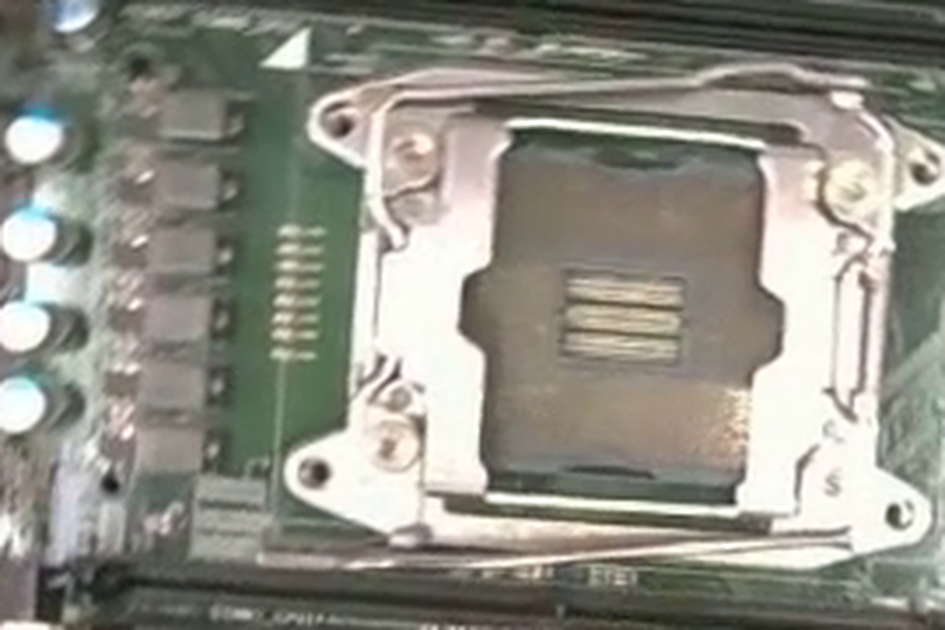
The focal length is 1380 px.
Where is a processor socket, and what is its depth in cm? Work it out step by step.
Pixel: (621, 302)
Endpoints: (358, 298), (883, 321)
Apparent size = √((883 − 358)² + (321 − 298)²) = 526 px
True size ≈ 8.4 cm
Distance from the camera = focal length × true size ÷ apparent size = 1380 × 8.4 ÷ 526 = 22.0 cm
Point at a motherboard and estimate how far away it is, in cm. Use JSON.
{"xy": [467, 323], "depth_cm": 21.9}
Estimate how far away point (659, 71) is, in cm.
22.1
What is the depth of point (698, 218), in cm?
22.1
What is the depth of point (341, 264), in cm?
22.1
